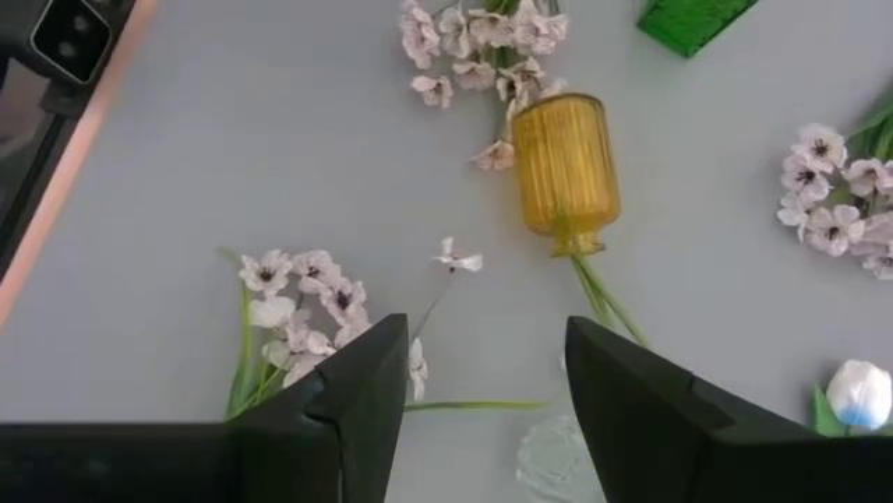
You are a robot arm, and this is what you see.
The actual length of the yellow vase @ (560, 130) is close to 9.5 cm.
Depth-wise, of the yellow vase @ (560, 130) and the green vase @ (684, 21), the nearer is the yellow vase.
distance from the white tulip @ (860, 389) to the yellow vase @ (560, 130) is roughly 27.5 cm
